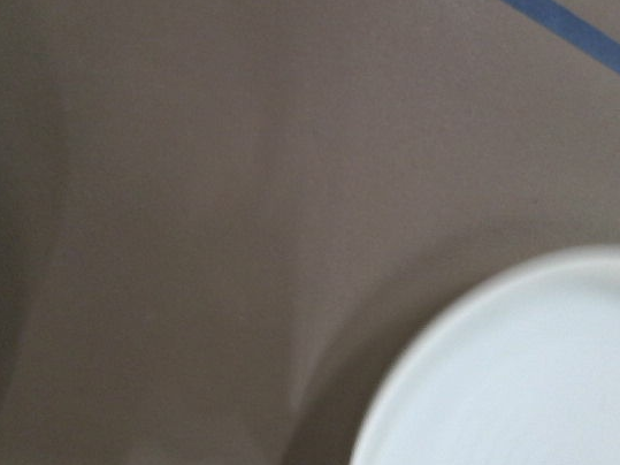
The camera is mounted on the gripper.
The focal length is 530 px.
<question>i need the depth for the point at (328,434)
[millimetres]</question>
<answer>158 millimetres</answer>
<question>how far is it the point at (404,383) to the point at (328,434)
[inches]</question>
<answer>1.1 inches</answer>
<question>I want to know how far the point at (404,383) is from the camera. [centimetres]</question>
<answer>16.2 centimetres</answer>
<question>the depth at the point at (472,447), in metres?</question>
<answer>0.167 metres</answer>
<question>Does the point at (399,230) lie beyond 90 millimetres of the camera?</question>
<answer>Yes</answer>
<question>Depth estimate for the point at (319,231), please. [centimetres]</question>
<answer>15.5 centimetres</answer>
